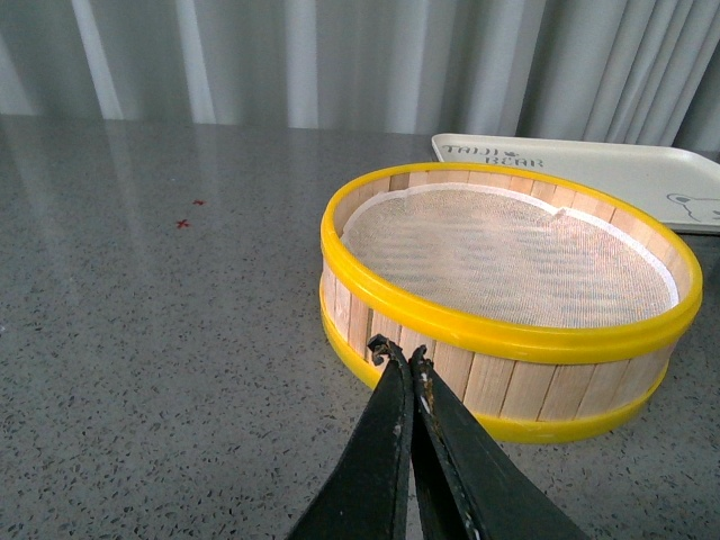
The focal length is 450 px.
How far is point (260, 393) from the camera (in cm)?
23.5
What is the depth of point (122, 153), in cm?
56.6
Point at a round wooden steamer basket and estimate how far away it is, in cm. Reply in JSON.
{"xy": [536, 383], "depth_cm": 19.6}
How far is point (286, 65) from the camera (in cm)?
64.6
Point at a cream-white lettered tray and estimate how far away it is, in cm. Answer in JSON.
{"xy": [671, 182], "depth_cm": 57.0}
